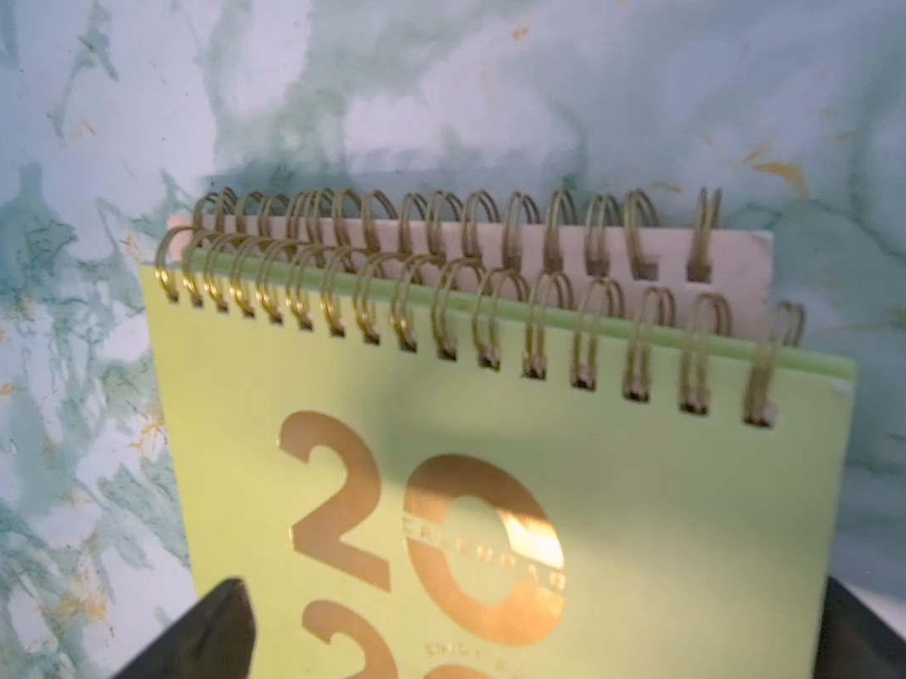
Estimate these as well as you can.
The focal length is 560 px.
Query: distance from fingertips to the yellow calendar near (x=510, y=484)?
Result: 1.9 centimetres
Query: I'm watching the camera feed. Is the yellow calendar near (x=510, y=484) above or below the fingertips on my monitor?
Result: above
